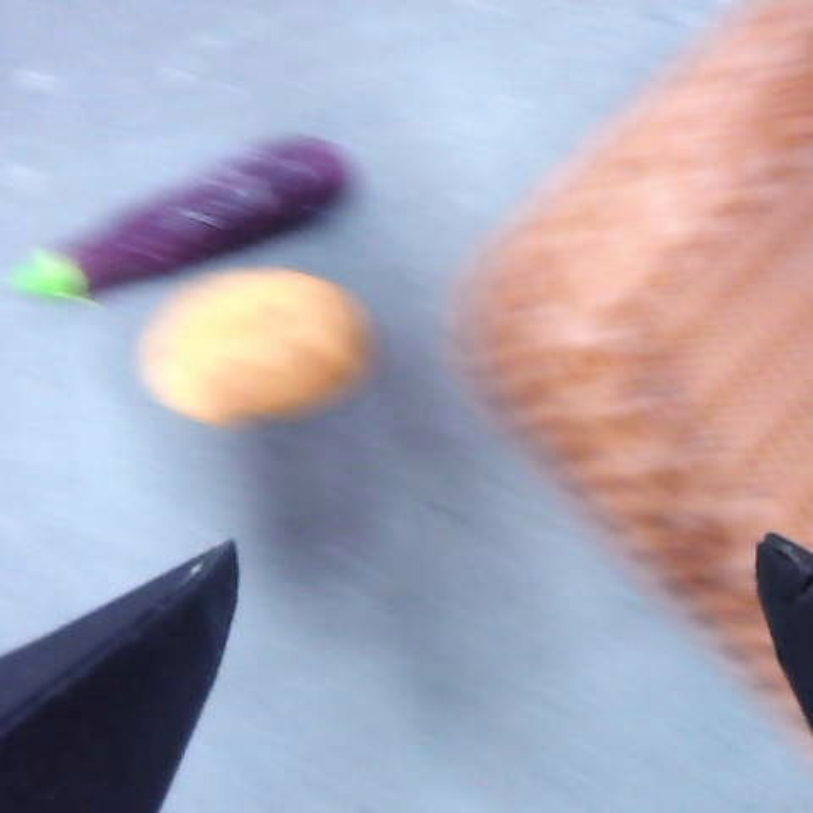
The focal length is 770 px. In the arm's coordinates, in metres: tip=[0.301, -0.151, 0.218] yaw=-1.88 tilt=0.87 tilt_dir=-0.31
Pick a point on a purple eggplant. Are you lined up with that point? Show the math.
Purple eggplant: at (271, 187)
Going straight down, the gripper lands at: (504, 724)
Gap right in the image ≈ -0.115 m
Gap up in the image ≈ 0.245 m
Image right, in the arm's axes = (cos(yaw), sin(yaw)) = (cos(-1.88), sin(-1.88)) = (-0.304, -0.953)
Image up, in the arm's axes = (-sin(yaw), cos(yaw)) = (0.953, -0.304)
Move = gap right × image right + gap up × image up = -0.115 × (-0.304, -0.953) + 0.245 × (0.953, -0.304) = (0.268, 0.035) m
New position = tip + move = (0.301, -0.151) + (0.268, 0.035) = (0.569, -0.116) m
Distance to move = √(0.268² + 0.035²) = 0.270 m
Lined up (within 0.02 m)? 0.270 ≥ 0.02, so no
